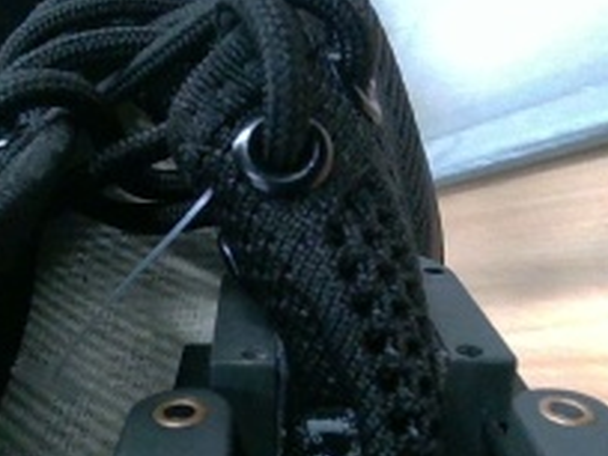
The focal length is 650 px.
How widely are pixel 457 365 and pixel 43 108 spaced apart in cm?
6.7

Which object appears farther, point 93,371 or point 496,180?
point 496,180

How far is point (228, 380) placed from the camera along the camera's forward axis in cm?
7.5

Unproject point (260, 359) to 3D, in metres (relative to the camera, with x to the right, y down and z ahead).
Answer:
(-0.005, 0.016, 0.075)

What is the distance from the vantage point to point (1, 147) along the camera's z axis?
0.300 feet

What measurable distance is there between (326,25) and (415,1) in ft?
1.02

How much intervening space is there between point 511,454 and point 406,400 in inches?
0.51

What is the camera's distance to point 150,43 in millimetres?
94

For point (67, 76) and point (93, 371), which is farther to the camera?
point (93, 371)

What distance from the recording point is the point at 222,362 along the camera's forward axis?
0.246ft

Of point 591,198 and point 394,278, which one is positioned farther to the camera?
point 591,198

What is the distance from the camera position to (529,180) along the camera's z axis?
23.8 cm

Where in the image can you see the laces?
(168, 49)

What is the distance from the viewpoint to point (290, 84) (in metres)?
0.08

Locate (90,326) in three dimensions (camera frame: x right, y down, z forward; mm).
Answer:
(-39, 18, 117)

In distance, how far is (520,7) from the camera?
304 mm

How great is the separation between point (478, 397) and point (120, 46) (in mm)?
69

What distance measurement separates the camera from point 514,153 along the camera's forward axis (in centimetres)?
24.5
